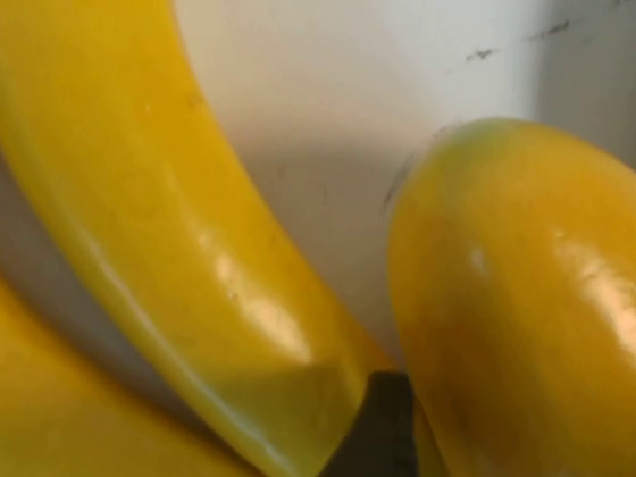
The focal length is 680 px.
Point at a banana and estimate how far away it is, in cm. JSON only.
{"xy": [122, 159], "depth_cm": 11.5}
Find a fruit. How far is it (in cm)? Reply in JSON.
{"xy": [559, 312], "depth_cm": 9.7}
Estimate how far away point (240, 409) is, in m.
0.13
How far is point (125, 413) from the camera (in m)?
0.14
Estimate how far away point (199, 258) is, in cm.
12.0
